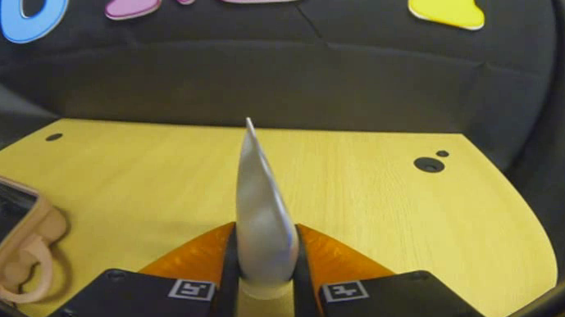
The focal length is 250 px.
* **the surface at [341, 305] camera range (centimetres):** 6.3
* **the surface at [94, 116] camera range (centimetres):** 52.9
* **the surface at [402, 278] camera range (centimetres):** 7.5
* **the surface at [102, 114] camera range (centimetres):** 52.2
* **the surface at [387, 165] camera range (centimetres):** 38.1
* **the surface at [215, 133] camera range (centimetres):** 48.7
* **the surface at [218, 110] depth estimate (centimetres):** 50.2
